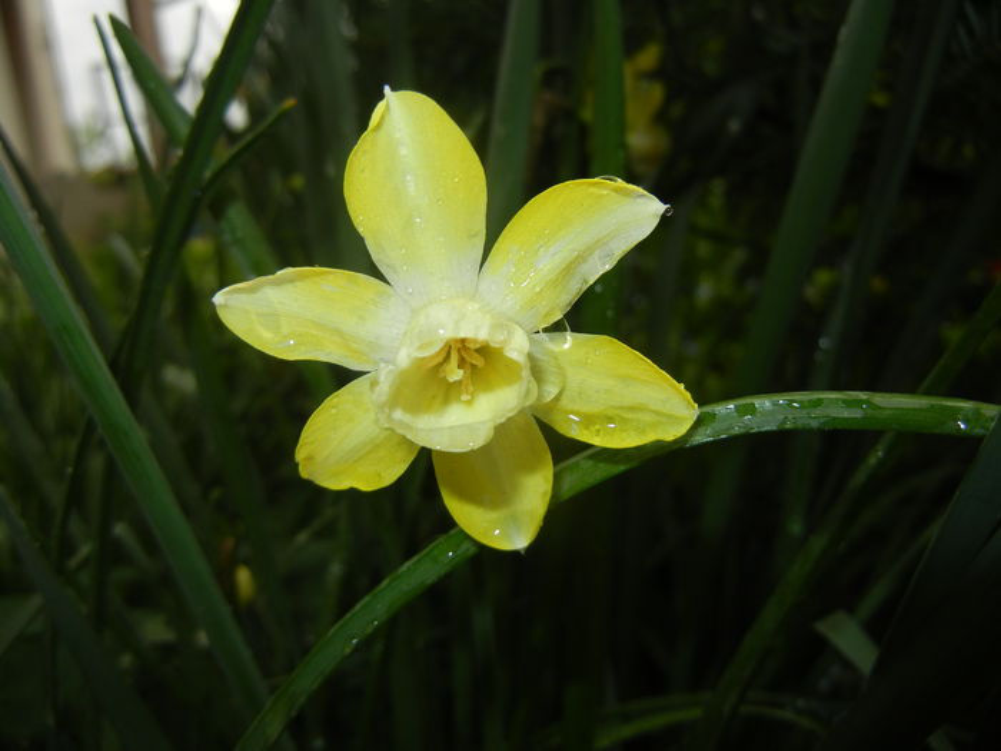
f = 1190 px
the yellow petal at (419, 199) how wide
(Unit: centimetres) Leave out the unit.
2.0
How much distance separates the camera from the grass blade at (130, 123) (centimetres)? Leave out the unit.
21.3
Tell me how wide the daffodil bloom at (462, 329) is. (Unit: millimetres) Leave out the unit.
63
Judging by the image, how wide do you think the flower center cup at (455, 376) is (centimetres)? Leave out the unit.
2.4
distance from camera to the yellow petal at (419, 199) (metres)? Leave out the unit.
0.170
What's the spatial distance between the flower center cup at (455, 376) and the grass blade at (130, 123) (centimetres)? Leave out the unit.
8.6
